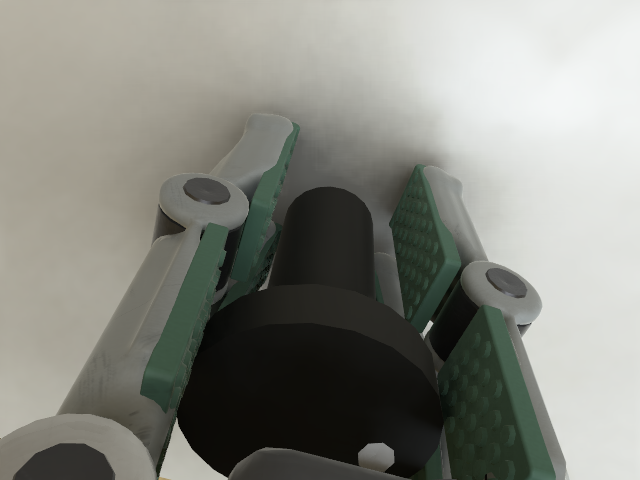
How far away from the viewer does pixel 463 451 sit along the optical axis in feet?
0.267

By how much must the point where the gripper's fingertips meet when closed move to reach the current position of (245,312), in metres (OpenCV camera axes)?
(-0.014, 0.008, -0.049)

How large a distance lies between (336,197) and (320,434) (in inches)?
2.59

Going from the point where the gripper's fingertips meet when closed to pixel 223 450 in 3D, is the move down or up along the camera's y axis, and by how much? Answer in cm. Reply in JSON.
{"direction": "down", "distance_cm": 3.6}

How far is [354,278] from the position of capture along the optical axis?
0.113 meters

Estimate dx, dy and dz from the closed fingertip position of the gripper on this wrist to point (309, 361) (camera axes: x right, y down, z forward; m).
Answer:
(-0.003, 0.016, -0.051)

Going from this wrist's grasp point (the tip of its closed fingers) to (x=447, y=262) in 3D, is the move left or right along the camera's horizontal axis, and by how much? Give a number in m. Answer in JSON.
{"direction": "right", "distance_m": 0.023}

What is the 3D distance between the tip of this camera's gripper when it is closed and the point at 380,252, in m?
0.032

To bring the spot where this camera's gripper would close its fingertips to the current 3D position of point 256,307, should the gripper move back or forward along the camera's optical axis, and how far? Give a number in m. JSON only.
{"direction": "back", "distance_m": 0.050}

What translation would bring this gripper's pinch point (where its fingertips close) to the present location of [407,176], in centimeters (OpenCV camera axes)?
(2.3, -2.2, 1.3)

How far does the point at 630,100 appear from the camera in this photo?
133mm

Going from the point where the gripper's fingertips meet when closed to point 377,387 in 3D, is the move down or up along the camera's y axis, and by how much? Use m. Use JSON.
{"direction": "down", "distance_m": 0.021}

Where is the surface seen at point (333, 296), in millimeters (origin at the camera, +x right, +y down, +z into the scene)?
(2, 9, 87)

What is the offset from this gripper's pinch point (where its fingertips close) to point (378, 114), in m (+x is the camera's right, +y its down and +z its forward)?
(0.014, -0.037, 0.003)

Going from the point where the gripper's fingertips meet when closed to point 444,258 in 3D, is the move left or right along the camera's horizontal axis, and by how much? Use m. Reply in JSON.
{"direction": "right", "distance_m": 0.023}

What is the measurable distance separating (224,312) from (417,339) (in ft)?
0.112

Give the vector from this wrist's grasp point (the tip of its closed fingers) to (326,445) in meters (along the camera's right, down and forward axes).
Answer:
(-0.001, 0.034, -0.040)

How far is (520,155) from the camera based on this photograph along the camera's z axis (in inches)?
5.64

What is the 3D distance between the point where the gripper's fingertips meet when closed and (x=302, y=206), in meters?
0.015
